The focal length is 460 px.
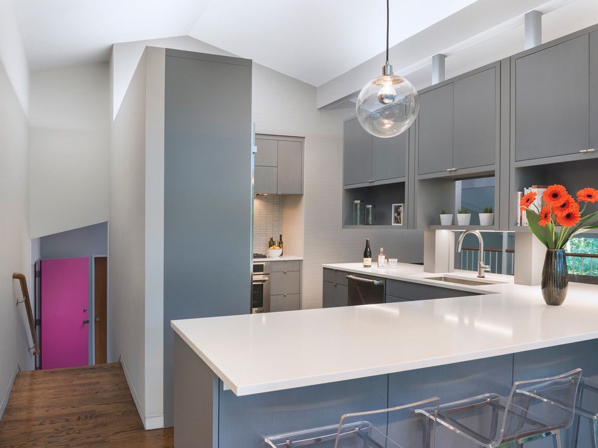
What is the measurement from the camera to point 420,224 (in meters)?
4.08

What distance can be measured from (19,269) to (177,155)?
2.47 m

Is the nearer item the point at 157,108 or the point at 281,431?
the point at 281,431

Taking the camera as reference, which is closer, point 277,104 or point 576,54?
point 576,54

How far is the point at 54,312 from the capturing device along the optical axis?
262 inches

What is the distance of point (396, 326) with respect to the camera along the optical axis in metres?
1.84

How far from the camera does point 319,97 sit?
623cm

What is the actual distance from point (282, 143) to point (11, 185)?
3.14m

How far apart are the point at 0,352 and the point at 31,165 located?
3076 mm

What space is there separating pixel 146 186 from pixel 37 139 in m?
3.60

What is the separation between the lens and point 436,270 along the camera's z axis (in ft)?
13.4

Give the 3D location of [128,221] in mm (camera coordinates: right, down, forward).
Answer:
(-1376, -17, 3740)

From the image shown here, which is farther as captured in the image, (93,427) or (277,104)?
(277,104)

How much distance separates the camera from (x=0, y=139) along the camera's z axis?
3.28 metres

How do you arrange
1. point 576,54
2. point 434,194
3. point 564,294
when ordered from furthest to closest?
1. point 434,194
2. point 576,54
3. point 564,294

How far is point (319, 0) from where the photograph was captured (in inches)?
170

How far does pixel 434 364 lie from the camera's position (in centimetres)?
142

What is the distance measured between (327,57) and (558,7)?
8.62ft

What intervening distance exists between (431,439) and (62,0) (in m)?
4.18

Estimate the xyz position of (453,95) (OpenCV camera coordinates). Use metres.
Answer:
(1.24, -1.04, 3.72)

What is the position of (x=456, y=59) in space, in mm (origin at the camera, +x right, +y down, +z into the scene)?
(1575, -1642, 4623)

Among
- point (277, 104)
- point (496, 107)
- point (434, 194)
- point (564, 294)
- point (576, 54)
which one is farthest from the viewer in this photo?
point (277, 104)

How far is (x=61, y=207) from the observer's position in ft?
18.9
